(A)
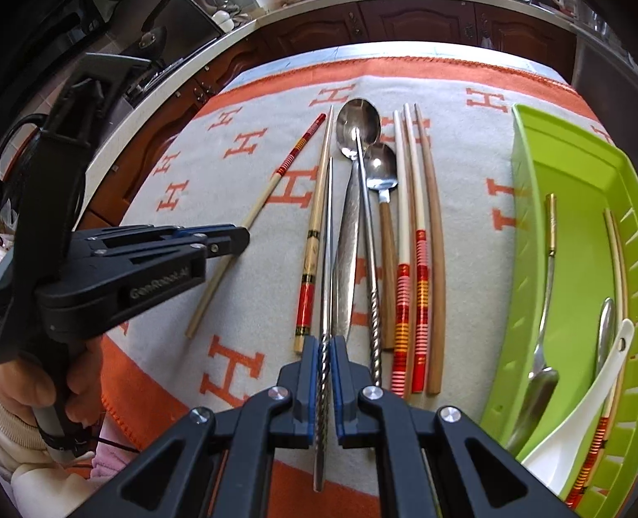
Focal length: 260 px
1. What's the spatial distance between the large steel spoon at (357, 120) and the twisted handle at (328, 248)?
approx. 4.7 inches
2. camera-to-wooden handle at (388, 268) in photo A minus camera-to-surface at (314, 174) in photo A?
approx. -2.5 inches
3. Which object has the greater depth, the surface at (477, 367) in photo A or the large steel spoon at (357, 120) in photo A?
the large steel spoon at (357, 120) in photo A
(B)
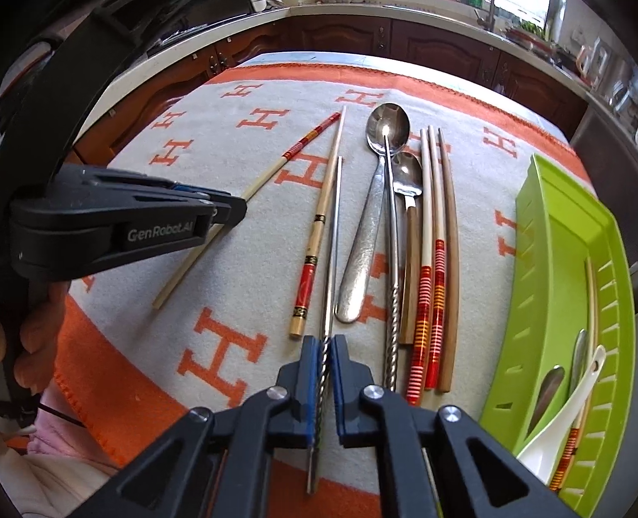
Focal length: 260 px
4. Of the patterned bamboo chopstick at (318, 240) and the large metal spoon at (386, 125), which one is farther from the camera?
the large metal spoon
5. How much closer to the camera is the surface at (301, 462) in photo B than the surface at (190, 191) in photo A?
6.3 inches
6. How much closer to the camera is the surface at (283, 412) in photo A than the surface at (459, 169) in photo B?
4.6 inches
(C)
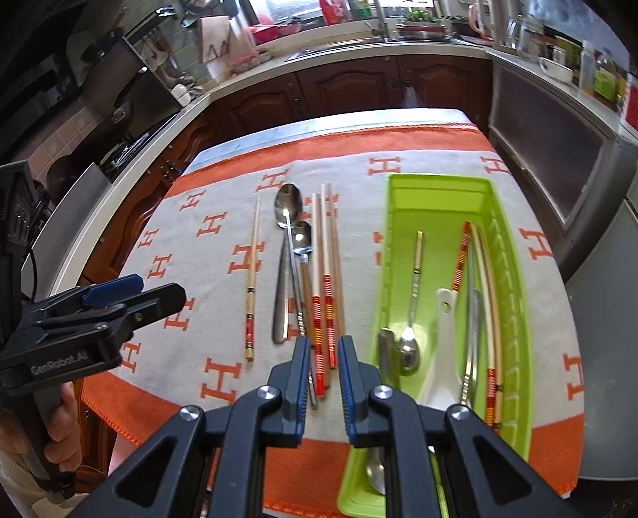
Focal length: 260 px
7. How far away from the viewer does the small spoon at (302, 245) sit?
approx. 10.9 inches
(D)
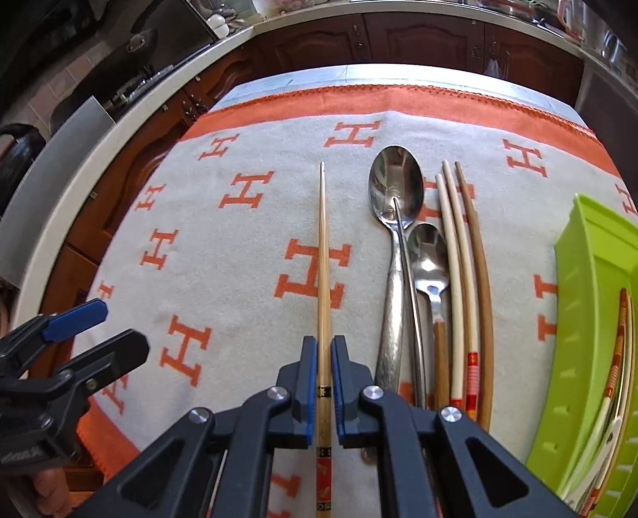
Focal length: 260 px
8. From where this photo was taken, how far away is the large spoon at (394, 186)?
approx. 6.3 inches
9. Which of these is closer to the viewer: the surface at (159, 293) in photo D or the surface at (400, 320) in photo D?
the surface at (400, 320) in photo D
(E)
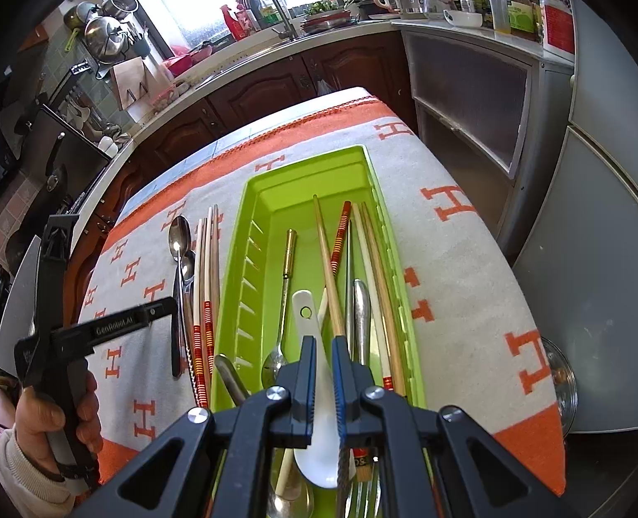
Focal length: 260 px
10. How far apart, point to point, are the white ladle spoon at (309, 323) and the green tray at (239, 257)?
approx. 3.2 inches
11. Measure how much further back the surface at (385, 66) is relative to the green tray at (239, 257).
approx. 21.2 inches
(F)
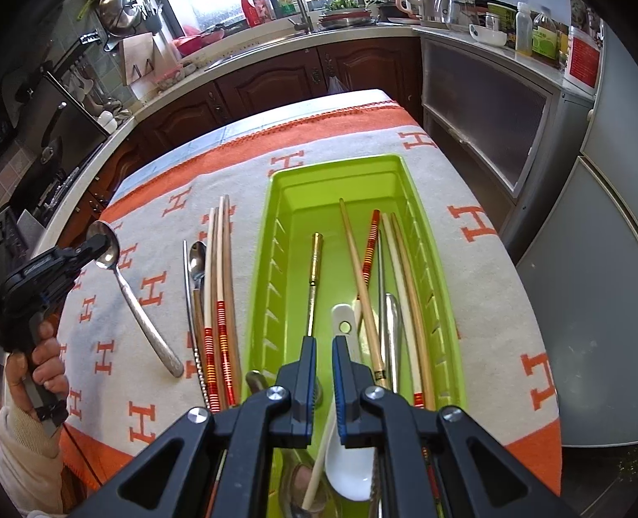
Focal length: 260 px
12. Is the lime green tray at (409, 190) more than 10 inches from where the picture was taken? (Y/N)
N
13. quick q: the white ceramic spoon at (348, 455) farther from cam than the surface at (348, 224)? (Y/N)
N
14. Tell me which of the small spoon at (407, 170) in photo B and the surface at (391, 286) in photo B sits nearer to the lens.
the surface at (391, 286) in photo B
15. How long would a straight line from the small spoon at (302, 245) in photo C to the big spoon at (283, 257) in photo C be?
approx. 1.0 inches
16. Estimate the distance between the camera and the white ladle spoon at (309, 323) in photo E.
approx. 5.8 inches
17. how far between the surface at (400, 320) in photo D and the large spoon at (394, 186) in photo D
approx. 3.4 inches
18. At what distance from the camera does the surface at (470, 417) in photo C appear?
approx. 2.2 inches
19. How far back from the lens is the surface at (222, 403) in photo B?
approx. 4.4 inches
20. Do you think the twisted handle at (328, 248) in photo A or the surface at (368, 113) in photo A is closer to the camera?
the twisted handle at (328, 248) in photo A
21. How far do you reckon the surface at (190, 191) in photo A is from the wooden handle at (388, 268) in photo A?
approx. 9.2 inches
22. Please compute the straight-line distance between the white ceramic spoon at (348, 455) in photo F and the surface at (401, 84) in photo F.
approx. 41.9 inches
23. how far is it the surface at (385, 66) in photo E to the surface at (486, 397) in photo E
approx. 40.4 inches
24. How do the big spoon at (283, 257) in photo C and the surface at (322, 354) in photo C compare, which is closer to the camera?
the surface at (322, 354) in photo C
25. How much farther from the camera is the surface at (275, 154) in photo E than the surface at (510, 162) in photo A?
7.8 inches
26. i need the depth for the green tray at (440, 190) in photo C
approx. 9.6 inches
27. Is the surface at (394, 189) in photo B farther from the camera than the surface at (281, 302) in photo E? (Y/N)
N
